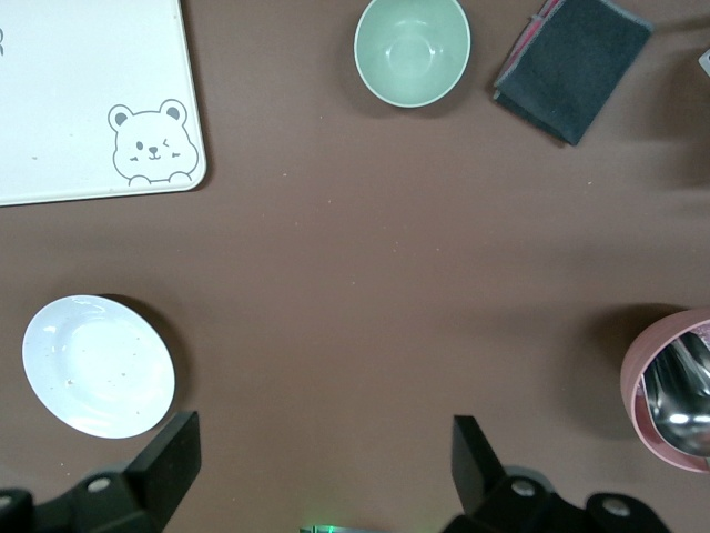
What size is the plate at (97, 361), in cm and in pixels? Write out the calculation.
True size ~ 22.4 cm
Edges: (42, 309), (155, 423)
Size in the image = sqrt((155 - 42)**2 + (423 - 309)**2) = 161 px
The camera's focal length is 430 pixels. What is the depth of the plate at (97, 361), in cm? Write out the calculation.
Distance = focal length * true size / size in the image = 430 * 22.4 / 161 = 59.8 cm
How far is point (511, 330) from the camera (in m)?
0.571
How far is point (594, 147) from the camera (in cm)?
50.4
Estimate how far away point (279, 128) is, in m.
0.530
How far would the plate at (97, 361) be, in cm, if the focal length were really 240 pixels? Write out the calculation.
Distance = focal length * true size / size in the image = 240 * 22.4 / 161 = 33.4 cm
